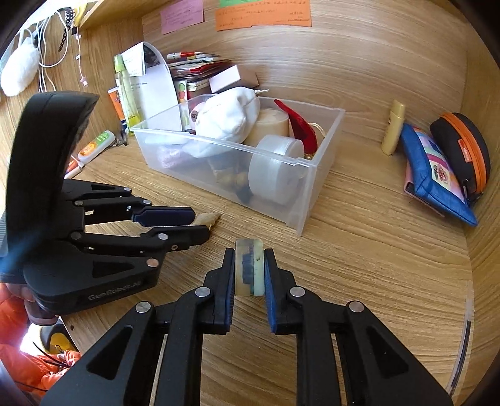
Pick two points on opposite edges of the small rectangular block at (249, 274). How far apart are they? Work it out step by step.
True size: about 3.4 cm
Endpoints: (249, 238), (249, 296)
Apparent size = 296 - 238 = 58 px
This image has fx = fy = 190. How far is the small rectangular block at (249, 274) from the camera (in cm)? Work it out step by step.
Distance from the camera = focal length * true size / apparent size = 190 * 3.4 / 58 = 11.1 cm
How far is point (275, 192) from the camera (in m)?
0.161
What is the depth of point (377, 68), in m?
0.214
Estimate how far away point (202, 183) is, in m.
0.221
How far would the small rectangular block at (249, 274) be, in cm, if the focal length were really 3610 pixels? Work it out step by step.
Distance from the camera = focal length * true size / apparent size = 3610 * 3.4 / 58 = 211.6 cm
